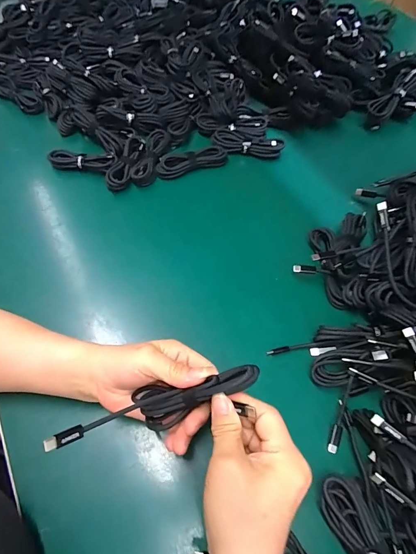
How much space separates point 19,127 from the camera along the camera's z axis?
0.561 meters

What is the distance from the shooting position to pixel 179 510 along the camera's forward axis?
29.5 cm

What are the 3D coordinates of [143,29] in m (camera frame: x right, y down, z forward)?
(-0.127, -0.467, 0.630)

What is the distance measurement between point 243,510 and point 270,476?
2.6cm

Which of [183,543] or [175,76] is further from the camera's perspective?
[175,76]

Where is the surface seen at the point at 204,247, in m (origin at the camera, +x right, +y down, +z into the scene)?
(-0.013, -0.060, 0.680)

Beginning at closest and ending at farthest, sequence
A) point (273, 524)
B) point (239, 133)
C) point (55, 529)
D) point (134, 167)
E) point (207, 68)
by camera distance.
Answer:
point (273, 524) → point (55, 529) → point (134, 167) → point (239, 133) → point (207, 68)

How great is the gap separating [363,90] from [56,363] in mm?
649

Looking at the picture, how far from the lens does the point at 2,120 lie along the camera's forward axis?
1.864 feet

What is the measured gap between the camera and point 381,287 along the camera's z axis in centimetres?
36.0

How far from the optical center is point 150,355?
260mm

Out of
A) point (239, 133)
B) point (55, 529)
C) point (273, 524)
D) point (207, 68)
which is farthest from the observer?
point (207, 68)

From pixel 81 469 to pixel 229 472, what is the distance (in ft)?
0.603

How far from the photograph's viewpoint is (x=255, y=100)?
588 mm

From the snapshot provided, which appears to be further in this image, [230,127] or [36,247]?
[36,247]

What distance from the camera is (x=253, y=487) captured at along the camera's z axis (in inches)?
7.77

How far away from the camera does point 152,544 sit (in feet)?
0.917

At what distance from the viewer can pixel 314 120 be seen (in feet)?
1.852

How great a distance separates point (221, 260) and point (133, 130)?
0.971 ft

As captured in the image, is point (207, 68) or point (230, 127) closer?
point (230, 127)

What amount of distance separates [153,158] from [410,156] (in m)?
0.456

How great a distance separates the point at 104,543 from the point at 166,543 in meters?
0.057

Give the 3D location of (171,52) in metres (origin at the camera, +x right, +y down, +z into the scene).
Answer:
(-0.067, -0.383, 0.572)
